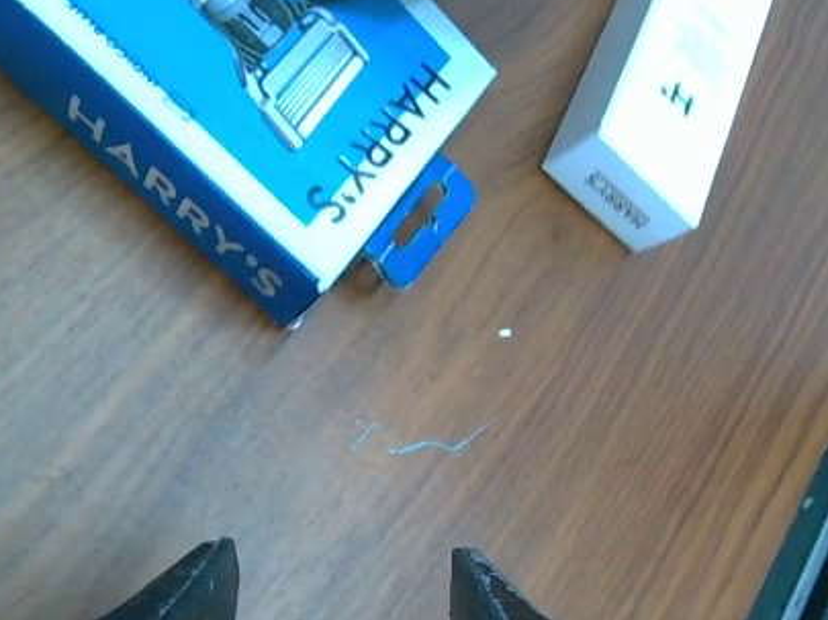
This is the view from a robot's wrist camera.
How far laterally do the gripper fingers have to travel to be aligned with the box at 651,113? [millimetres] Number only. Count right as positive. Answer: +112
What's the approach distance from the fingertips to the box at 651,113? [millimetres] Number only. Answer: 212
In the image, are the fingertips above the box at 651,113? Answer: no
